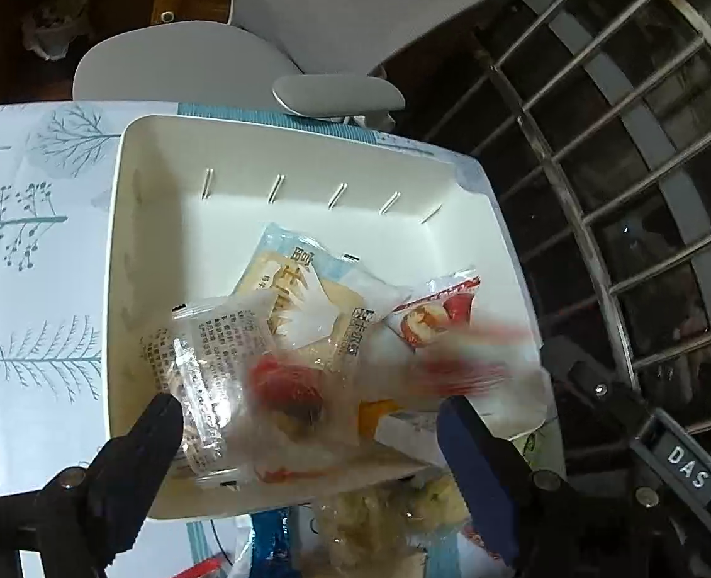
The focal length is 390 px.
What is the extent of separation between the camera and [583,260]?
542 millimetres

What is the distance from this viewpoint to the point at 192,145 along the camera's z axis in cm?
25.4

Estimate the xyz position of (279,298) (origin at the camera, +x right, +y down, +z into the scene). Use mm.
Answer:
(-56, 7, 281)

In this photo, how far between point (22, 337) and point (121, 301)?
10.2cm

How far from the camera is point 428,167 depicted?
34.9 cm

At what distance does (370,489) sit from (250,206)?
0.830 feet

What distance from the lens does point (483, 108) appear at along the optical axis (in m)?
0.686

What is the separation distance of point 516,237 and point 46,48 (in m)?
1.423

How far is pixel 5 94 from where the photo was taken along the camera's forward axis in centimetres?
70.6

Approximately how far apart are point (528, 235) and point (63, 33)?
1417 mm

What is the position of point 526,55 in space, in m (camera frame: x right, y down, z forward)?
(0.335, -0.434, 0.583)

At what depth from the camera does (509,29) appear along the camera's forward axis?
599mm

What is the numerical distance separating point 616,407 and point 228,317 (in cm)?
21.1

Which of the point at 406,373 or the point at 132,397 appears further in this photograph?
the point at 406,373

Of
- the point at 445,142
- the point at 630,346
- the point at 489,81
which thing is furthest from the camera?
the point at 445,142

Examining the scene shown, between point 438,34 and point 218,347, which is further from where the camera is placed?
point 438,34

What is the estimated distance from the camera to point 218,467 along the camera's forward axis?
19.6 cm

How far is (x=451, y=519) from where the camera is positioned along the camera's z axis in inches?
11.02

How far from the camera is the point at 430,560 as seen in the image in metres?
0.284

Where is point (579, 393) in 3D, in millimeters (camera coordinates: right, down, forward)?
(106, 47, 155)

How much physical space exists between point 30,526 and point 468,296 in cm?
32.0

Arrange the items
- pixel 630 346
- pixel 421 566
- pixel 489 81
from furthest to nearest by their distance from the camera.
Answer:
pixel 489 81 > pixel 630 346 > pixel 421 566

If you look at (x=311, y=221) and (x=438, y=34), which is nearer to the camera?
(x=311, y=221)
